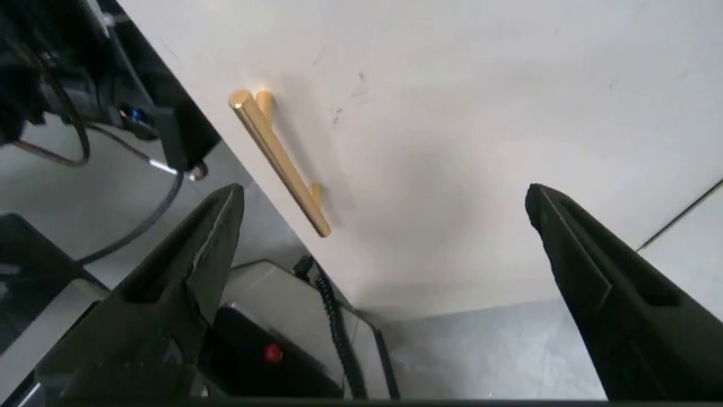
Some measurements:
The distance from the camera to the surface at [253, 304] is 81.5 centimeters.
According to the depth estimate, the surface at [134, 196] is 77.5 centimeters from the camera.
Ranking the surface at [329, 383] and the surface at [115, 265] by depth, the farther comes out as the surface at [115, 265].
